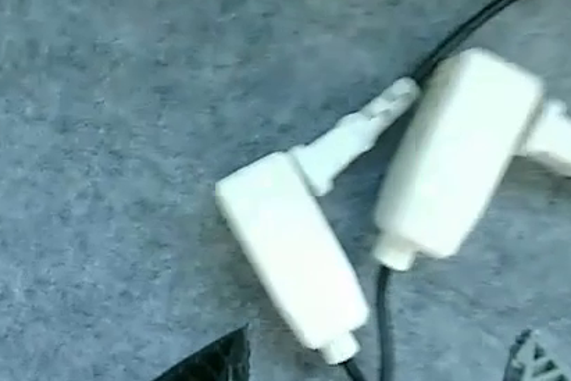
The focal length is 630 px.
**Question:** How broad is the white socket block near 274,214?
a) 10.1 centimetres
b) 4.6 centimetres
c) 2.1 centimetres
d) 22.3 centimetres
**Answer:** c

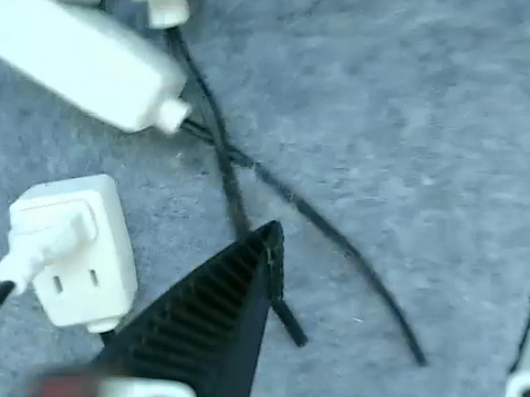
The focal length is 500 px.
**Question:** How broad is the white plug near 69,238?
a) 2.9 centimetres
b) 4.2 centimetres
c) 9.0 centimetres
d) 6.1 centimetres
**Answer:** b

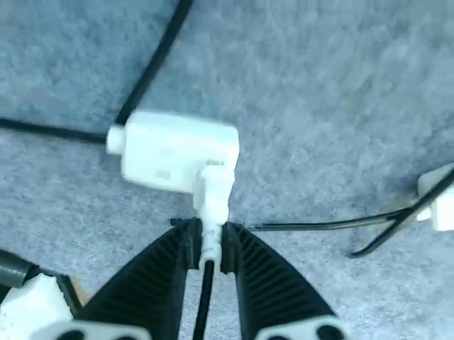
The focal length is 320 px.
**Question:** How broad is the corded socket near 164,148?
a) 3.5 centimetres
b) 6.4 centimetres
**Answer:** a

